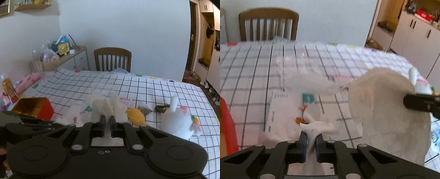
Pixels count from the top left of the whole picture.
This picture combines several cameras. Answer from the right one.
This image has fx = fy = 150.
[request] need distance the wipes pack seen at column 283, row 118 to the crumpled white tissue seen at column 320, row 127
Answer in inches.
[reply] 4.4 in
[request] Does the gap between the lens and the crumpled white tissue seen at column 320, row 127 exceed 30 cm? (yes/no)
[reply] no
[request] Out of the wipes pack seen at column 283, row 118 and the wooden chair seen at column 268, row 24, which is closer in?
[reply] the wipes pack
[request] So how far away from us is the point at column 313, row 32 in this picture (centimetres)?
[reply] 118.9 cm
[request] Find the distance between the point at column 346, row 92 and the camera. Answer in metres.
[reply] 0.357 m
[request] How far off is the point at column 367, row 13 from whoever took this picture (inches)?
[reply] 47.7 in
